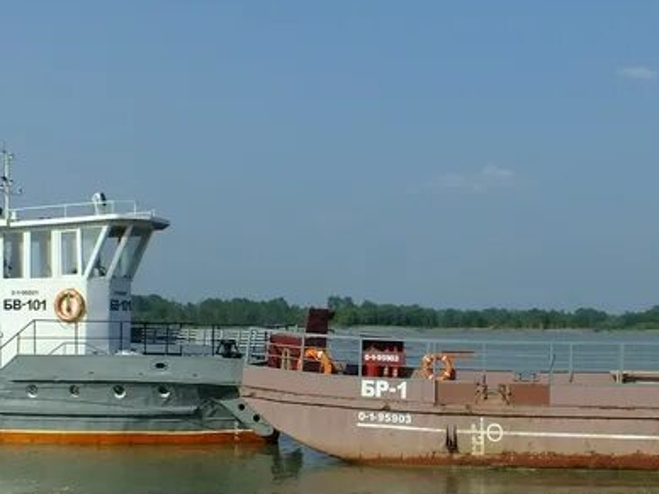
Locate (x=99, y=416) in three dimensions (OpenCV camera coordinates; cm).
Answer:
(-426, 315, 2360)

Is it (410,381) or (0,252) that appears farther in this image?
(0,252)

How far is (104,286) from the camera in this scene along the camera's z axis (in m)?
24.9

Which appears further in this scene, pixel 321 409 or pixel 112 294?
pixel 112 294

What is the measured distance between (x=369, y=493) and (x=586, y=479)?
3439 millimetres

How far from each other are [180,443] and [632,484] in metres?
9.01

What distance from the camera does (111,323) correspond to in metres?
25.1

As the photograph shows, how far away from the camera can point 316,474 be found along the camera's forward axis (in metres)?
20.0

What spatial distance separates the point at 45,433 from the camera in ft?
78.4

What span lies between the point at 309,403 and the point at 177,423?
348 cm

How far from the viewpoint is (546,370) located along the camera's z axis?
2187 cm

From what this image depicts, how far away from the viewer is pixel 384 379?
2052 cm

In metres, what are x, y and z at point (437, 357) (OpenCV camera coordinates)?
(1.85, 1.88, 21.18)

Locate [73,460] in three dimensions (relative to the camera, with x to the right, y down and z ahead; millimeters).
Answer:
(-4397, 3694, 22002)

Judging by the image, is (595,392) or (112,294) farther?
(112,294)

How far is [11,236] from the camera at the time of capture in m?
25.8

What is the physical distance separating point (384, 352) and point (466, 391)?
7.94 ft

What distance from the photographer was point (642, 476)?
1866 cm

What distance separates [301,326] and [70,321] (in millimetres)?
4690

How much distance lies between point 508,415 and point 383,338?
2.94 meters

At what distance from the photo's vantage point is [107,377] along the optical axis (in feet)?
77.1
